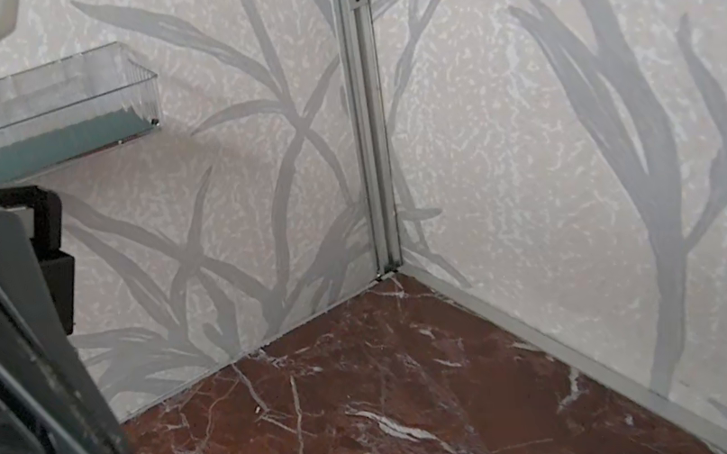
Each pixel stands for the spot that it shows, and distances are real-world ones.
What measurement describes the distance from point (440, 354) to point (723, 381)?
254 mm

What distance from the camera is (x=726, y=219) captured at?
58.1 cm

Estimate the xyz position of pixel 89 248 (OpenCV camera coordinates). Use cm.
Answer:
(-33.9, 2.4, 69.4)

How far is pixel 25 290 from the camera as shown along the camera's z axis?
0.125 meters

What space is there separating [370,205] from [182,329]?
0.327m

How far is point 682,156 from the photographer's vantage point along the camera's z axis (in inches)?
23.16

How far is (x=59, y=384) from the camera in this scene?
0.364ft

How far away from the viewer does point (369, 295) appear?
0.864m

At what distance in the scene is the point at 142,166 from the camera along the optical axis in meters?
0.710

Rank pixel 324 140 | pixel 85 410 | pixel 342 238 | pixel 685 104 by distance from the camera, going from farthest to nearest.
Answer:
pixel 342 238 → pixel 324 140 → pixel 685 104 → pixel 85 410

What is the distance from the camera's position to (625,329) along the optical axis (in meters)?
0.697

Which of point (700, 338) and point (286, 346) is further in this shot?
point (286, 346)

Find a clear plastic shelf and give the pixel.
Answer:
[64, 101]

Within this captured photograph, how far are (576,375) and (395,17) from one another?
0.431 m

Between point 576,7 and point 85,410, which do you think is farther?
point 576,7

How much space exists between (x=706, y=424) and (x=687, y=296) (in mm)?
113

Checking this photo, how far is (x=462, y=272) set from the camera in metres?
0.869

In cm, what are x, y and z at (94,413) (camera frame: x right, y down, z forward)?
(-5.3, 3.4, 10.9)
